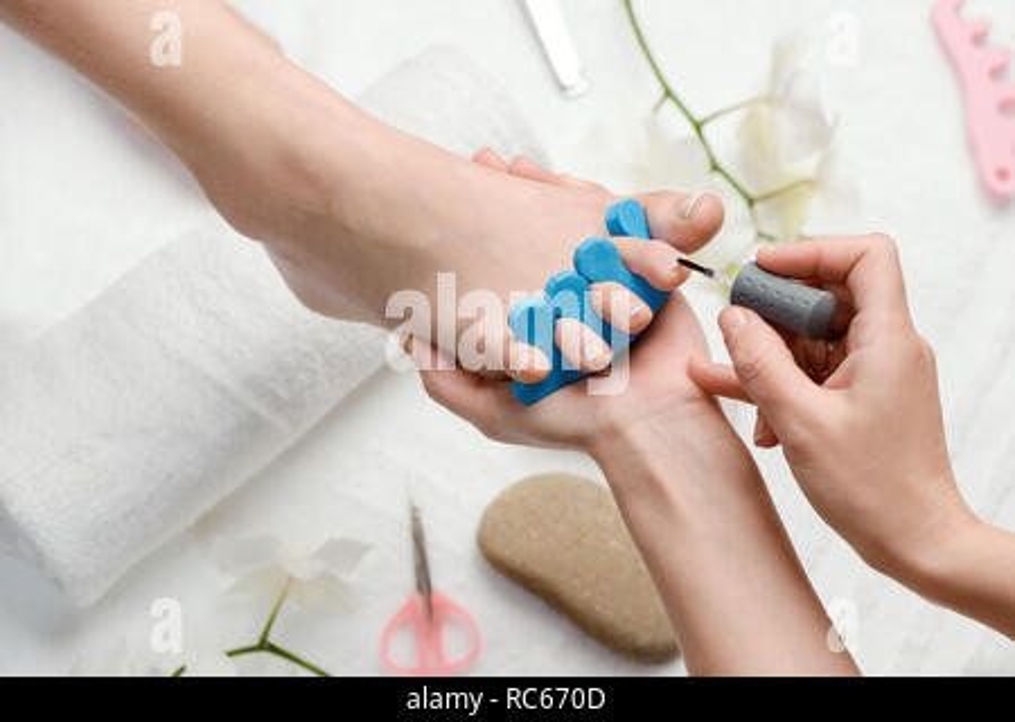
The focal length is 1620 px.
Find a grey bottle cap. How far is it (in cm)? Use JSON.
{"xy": [786, 301], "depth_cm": 60.2}
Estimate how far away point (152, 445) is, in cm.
74.3
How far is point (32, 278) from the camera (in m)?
0.80
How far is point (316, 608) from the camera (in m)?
0.76
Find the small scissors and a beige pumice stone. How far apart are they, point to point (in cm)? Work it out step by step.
Small scissors: pixel (427, 617), depth: about 75.6 cm
Beige pumice stone: pixel (578, 560), depth: about 75.9 cm
Gap in the image plane: about 7.5 cm
Depth gap = 75.9 - 75.6 = 0.3 cm
Distance = sqrt(gap in the image plane^2 + depth gap^2) = sqrt(7.5^2 + 0.3^2) = 7.5 cm
